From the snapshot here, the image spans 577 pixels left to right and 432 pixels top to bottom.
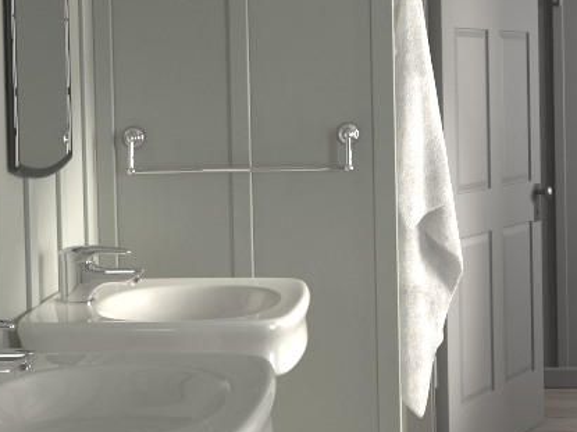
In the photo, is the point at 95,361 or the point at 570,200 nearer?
the point at 95,361

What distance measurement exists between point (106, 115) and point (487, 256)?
181 cm

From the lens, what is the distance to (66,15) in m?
2.77

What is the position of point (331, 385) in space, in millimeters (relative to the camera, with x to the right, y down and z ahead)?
(109, 428, 3153)

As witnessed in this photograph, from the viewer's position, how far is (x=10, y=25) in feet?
7.78

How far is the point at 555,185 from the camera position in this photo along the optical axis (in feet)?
17.5

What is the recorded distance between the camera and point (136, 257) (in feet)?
10.4

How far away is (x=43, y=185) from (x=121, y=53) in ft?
1.90

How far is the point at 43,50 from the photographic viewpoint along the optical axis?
2.59 m

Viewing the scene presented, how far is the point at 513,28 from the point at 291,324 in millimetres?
2492

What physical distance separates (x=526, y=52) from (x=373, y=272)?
188 centimetres

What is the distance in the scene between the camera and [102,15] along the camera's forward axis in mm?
3088

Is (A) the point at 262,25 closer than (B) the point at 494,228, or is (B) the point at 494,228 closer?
(A) the point at 262,25

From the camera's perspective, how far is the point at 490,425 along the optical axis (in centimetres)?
448

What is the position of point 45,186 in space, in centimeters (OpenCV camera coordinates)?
(-52, -6, 267)

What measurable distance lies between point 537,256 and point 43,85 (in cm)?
269

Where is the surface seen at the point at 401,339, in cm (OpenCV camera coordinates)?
(30, 32, 325)

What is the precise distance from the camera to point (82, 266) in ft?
8.56

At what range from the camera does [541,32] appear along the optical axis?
17.4 feet

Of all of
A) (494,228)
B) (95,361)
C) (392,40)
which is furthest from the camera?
(494,228)

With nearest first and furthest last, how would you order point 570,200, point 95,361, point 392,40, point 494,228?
point 95,361 < point 392,40 < point 494,228 < point 570,200

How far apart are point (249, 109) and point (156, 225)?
383 mm

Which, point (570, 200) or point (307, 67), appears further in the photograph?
point (570, 200)
